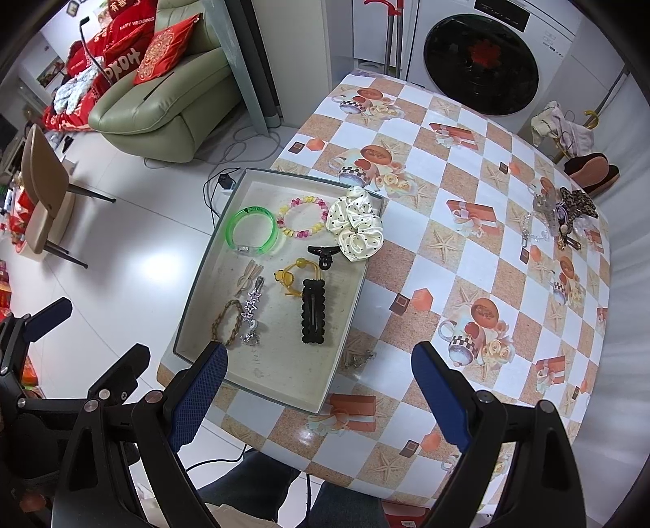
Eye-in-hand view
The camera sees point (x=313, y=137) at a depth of 39cm.
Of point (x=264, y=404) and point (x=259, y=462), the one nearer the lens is point (x=264, y=404).
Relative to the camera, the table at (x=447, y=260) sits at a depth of 32cm.
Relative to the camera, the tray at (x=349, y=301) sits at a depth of 32cm.
